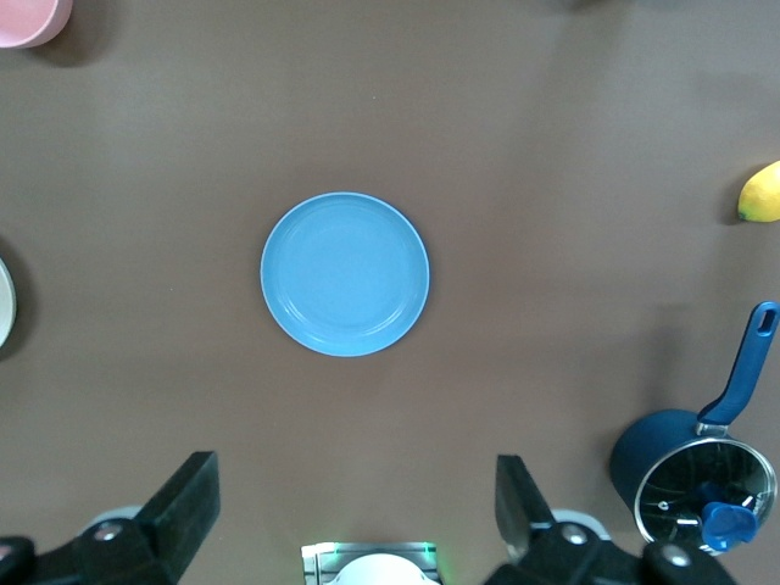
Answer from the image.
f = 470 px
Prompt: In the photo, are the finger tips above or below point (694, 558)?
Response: above

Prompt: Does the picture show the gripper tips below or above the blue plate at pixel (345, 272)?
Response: below

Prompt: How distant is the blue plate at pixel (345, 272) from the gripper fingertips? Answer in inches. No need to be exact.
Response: about 16 in

